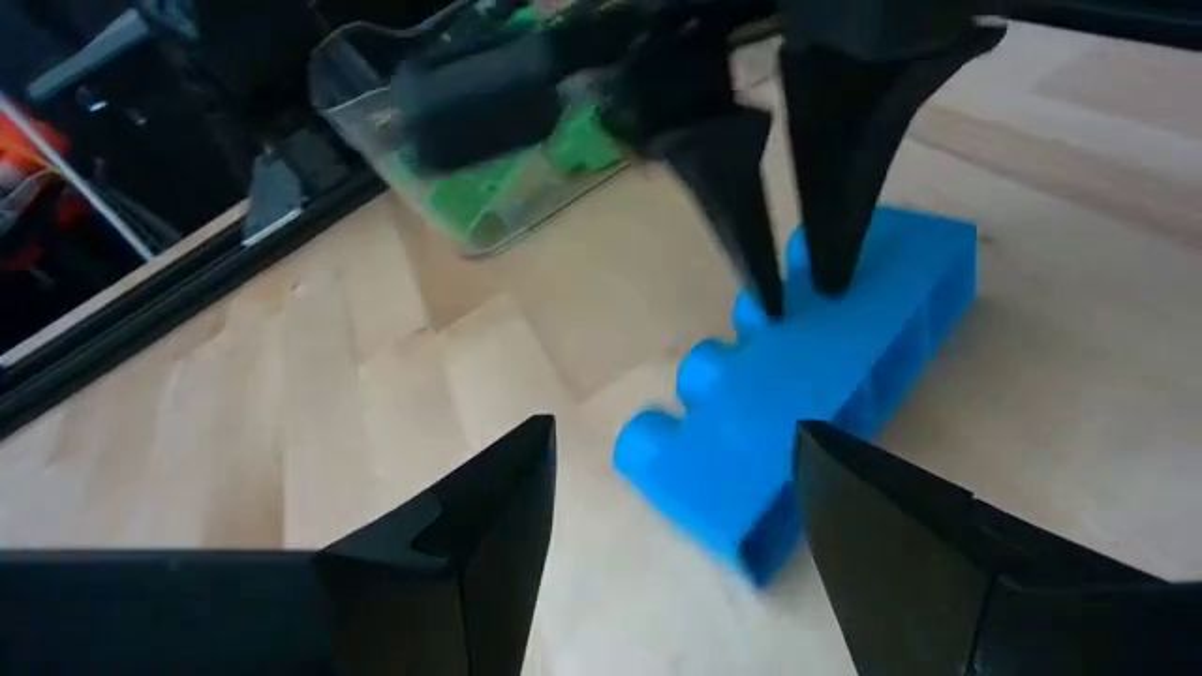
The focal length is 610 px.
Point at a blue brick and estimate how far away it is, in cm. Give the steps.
Pixel: (829, 365)
Edge pixels: (735, 312), (884, 419)
Span in pixels = √((884 - 735)² + (419 - 312)²) = 183 px
Physical span ≈ 5.6 cm
Distance = focal length · physical span / span in pixels = 610 · 5.6 / 183 = 18.7 cm
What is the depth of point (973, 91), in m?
0.276
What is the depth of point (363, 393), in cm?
31.4
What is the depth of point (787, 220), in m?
0.274
